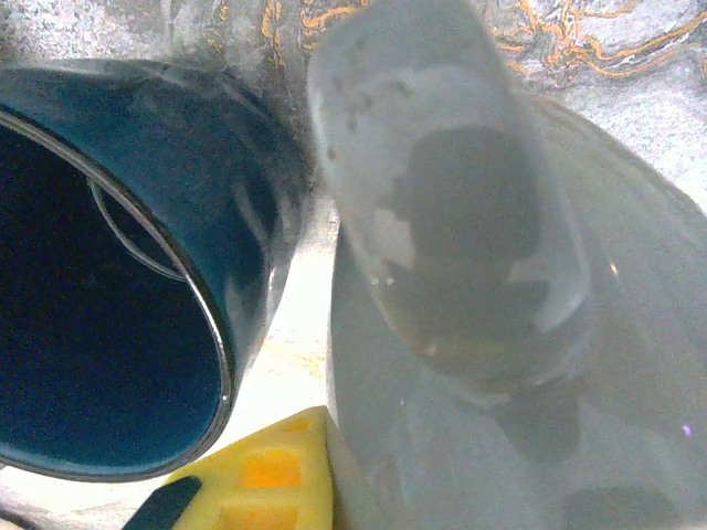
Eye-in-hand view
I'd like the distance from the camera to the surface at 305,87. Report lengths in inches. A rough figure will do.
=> 5 inches
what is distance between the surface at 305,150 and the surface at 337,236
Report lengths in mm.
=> 32 millimeters
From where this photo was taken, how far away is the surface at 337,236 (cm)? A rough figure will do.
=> 16 centimeters
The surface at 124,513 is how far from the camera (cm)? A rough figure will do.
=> 27 centimeters
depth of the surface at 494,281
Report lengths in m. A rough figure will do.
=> 0.13 meters
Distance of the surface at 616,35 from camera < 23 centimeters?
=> Yes
